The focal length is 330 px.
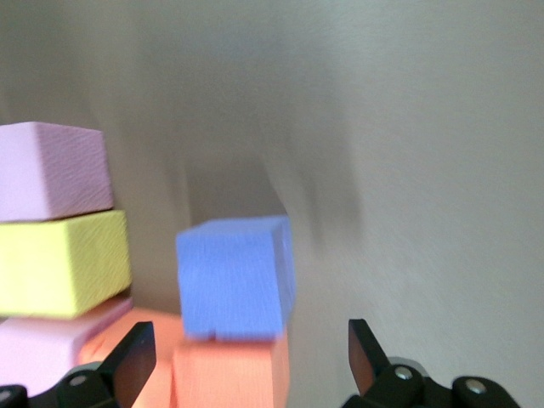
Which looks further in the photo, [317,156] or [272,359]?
[317,156]

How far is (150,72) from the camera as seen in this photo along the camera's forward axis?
24.2 cm

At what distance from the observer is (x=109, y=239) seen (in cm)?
23.9

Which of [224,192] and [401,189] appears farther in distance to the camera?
[224,192]

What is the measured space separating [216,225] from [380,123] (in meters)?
0.130

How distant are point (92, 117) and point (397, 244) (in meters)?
0.247

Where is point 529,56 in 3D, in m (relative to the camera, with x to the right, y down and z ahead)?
(0.157, -0.092, 0.201)

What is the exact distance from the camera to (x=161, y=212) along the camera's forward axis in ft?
0.827

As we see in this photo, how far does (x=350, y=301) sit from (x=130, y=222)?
17.8cm

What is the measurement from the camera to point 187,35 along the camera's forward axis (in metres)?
0.235

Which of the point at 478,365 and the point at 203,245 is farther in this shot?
the point at 478,365

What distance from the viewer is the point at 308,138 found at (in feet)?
0.748

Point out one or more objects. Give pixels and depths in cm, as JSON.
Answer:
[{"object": "orange block", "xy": [229, 374], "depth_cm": 18.4}, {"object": "purple block", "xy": [234, 276], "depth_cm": 17.4}]

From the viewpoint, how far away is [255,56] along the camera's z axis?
8.99 inches

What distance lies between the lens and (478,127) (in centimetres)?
21.0

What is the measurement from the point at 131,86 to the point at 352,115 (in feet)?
0.539

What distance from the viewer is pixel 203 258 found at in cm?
17.6

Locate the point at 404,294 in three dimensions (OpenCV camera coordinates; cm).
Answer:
(9.1, 6.2, 22.9)
